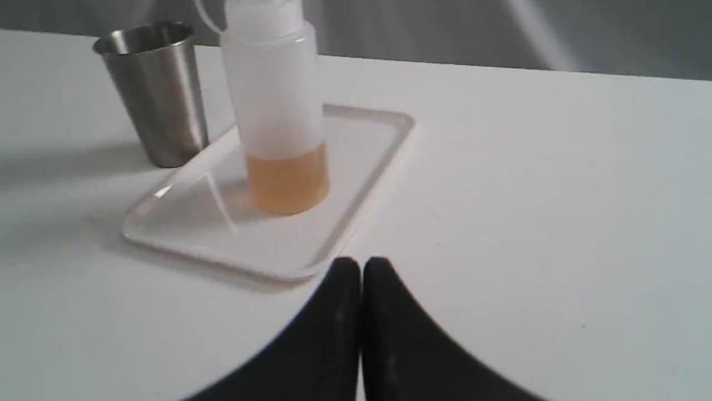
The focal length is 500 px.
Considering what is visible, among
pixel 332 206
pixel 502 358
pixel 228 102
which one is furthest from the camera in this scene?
pixel 228 102

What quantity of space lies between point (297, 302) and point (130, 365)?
10.9 centimetres

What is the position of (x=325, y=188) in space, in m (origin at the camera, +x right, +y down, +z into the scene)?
(-0.029, 0.000, 0.441)

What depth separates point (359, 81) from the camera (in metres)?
0.661

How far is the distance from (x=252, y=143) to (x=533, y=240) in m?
0.232

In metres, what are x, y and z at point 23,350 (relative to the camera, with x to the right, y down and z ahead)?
(-0.212, 0.103, 0.317)

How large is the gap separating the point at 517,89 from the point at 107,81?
54.6cm

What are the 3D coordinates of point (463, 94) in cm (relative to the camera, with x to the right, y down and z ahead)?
(13.2, -11.6, 61.6)

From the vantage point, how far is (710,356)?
300 millimetres

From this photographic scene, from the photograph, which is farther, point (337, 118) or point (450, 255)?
point (337, 118)

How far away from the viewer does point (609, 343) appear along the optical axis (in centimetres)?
31.0

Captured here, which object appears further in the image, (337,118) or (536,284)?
(337,118)

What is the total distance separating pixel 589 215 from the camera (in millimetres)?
416

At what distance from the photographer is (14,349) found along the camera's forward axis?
0.318 m

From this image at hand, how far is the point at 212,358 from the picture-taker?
12.13 inches

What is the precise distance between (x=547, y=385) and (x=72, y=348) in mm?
292

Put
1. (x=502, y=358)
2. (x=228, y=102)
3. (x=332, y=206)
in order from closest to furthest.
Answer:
(x=502, y=358), (x=332, y=206), (x=228, y=102)

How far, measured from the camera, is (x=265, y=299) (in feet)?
1.146

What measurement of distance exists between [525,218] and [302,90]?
0.695ft

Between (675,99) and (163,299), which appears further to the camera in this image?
(675,99)

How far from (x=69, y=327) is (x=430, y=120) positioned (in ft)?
1.301

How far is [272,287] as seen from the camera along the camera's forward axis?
1.178ft

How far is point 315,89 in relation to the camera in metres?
0.382
